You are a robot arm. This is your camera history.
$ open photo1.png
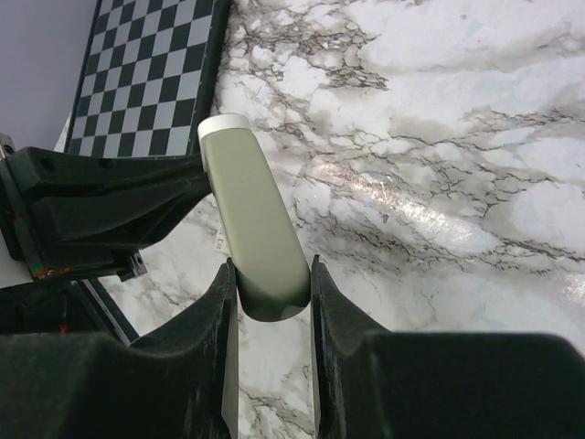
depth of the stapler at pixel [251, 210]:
156 millimetres
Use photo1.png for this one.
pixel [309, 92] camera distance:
367 millimetres
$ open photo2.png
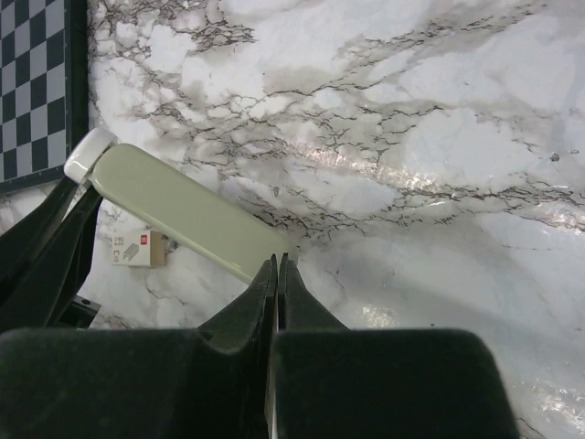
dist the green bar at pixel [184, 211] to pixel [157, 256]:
165 millimetres
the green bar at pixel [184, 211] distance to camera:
163 millimetres
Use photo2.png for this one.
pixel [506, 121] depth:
187 millimetres
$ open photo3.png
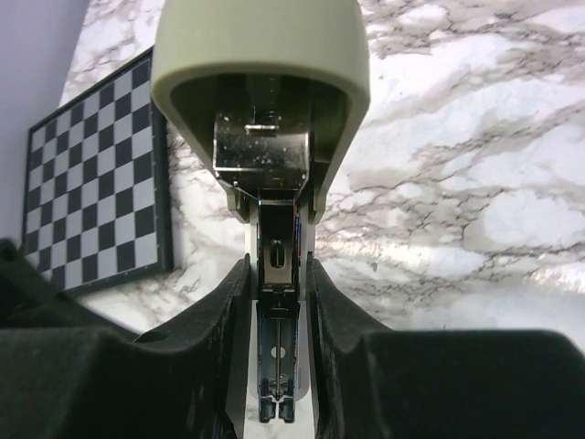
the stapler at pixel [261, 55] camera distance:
58 millimetres
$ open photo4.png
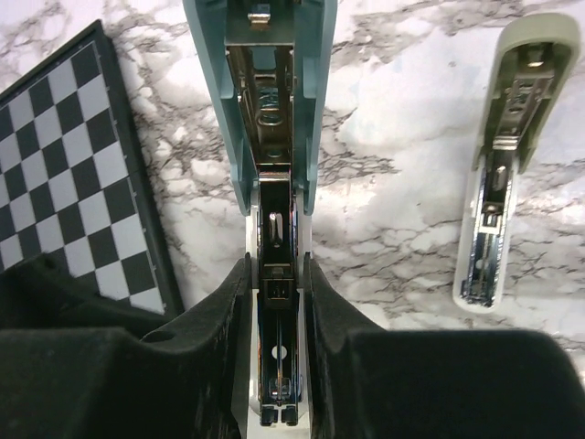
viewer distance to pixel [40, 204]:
383 millimetres
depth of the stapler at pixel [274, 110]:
108 millimetres
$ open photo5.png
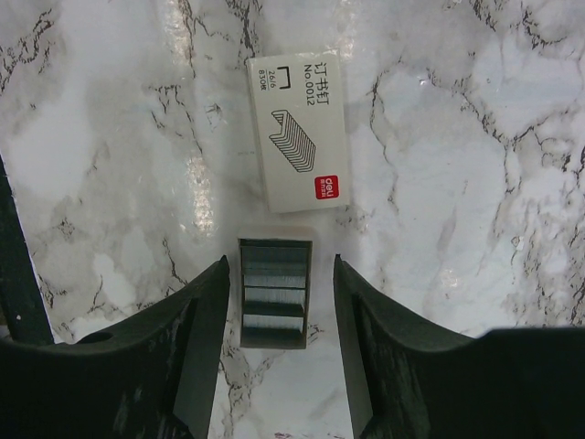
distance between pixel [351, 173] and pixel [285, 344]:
80 millimetres
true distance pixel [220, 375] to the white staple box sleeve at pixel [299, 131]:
128 millimetres
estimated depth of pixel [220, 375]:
180 millimetres
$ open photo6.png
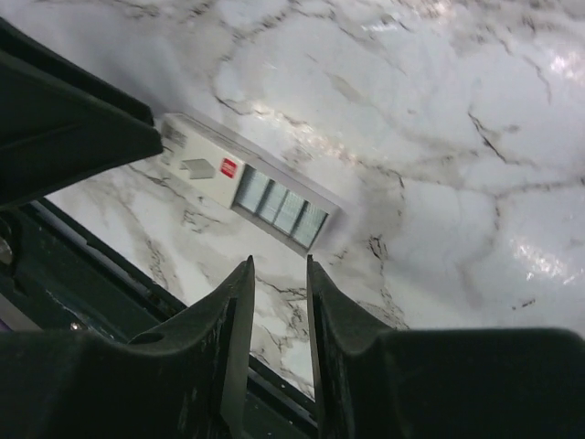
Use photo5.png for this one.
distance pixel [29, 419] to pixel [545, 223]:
181 millimetres
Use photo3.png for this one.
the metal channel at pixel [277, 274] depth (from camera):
134 millimetres
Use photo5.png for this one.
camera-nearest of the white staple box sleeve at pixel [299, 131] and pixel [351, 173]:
the white staple box sleeve at pixel [299, 131]
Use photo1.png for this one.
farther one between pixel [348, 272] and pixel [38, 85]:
pixel [38, 85]
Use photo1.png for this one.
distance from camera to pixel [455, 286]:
266 millimetres
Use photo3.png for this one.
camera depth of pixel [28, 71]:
611 millimetres
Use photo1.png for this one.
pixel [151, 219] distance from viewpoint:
239 millimetres
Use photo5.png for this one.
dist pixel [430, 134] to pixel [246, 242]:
85 millimetres
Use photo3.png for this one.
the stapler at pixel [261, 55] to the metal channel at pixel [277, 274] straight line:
89 millimetres
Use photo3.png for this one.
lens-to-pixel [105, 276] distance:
450 millimetres
